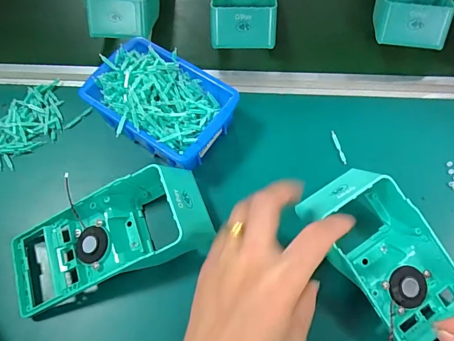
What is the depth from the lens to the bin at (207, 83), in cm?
37.9
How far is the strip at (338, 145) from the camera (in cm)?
38.7
